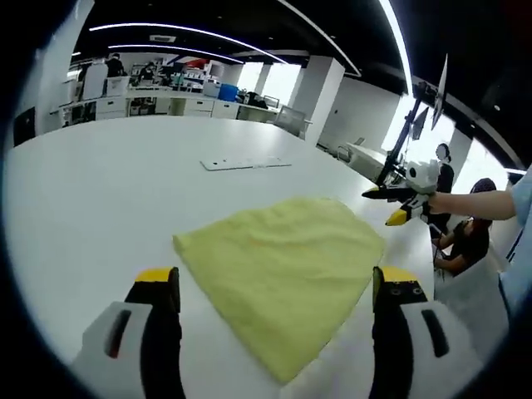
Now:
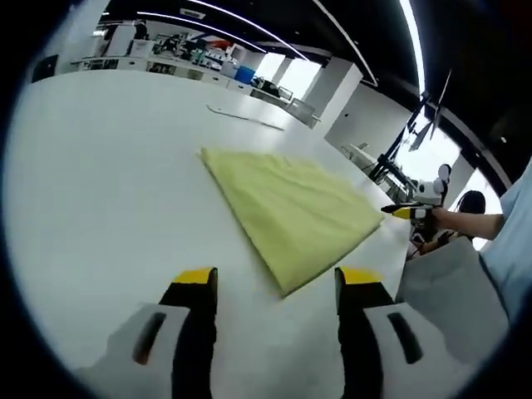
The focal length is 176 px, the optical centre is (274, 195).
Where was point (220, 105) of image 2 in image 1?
[214, 153]
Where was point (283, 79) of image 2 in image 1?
[265, 87]
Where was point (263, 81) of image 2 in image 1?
[247, 95]
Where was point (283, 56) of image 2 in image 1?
[261, 64]
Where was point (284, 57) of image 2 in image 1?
[263, 65]
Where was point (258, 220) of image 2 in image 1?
[312, 341]
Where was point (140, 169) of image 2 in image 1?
hidden
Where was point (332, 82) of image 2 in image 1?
[316, 81]
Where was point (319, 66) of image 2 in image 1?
[299, 66]
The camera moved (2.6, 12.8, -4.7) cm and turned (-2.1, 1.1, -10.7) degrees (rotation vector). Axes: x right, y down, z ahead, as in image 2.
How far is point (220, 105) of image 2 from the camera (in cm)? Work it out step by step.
In image 1: (214, 153)
Lens distortion: too large to triangulate
Depth: about 50.4 cm
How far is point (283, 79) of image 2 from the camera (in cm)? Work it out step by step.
In image 1: (265, 87)
Lens distortion: too large to triangulate
Depth: about 520.9 cm
